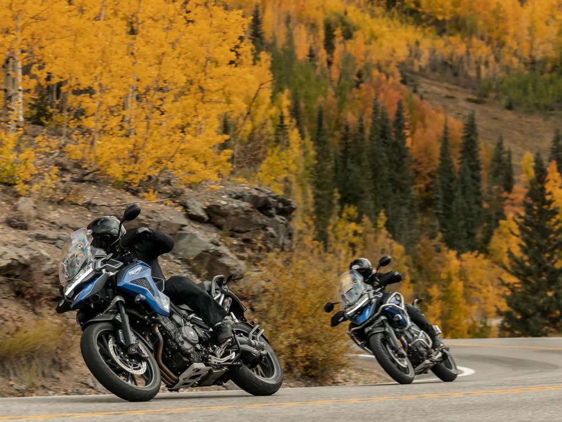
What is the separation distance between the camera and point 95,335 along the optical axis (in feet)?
25.7

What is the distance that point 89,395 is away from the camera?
35.7 ft

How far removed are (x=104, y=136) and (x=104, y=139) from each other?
43 cm

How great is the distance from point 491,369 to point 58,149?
9327mm

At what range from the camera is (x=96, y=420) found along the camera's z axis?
602 centimetres

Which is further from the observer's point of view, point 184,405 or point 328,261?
point 328,261

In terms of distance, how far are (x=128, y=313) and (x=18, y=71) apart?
1228 cm

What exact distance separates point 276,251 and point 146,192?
441cm

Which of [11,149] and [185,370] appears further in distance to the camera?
[11,149]

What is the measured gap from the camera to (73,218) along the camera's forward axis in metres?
15.9

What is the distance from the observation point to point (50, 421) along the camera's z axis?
5.94 m

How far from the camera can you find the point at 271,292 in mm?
14338

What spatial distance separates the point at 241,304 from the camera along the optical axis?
943 centimetres

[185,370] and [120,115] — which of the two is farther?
[120,115]

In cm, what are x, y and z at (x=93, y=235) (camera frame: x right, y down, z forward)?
(-178, 24, 881)

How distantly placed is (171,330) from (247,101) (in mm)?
17934

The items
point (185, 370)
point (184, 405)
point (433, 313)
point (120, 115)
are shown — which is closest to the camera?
point (184, 405)

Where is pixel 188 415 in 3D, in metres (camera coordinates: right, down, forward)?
(-0.64, 1.42, 6.37)

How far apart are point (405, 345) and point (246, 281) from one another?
13.2ft

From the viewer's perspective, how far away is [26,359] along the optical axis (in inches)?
463

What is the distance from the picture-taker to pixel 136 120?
20.0m

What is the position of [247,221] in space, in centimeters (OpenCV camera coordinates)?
(-71, 22, 1986)

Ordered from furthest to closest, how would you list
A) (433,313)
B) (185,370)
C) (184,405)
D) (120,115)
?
(433,313) > (120,115) > (185,370) > (184,405)
